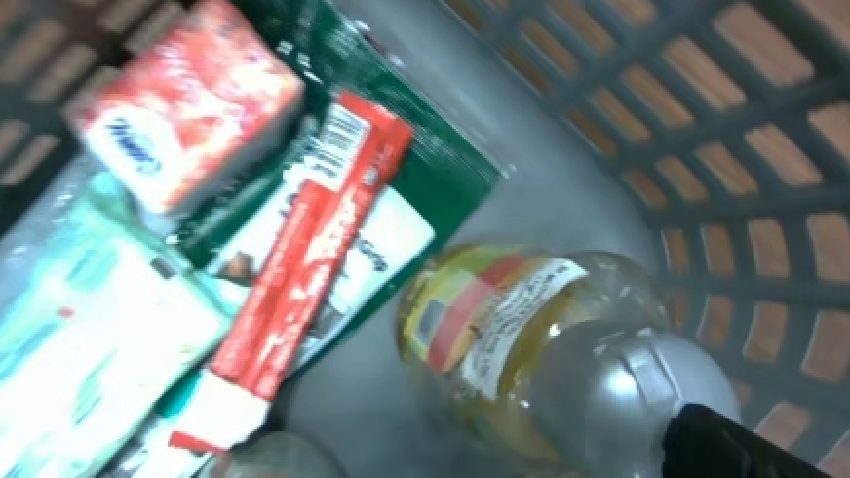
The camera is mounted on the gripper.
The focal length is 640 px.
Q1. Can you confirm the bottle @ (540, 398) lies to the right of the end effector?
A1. Yes.

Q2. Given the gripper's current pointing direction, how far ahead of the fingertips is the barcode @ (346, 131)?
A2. 16.8 cm.

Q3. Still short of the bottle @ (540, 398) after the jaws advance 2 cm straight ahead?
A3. Yes.

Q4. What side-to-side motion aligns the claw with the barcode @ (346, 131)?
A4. Right by 0.4 cm.

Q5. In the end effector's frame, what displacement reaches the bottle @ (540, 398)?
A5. Right by 4.5 cm; down by 2.1 cm; forward by 3.4 cm.

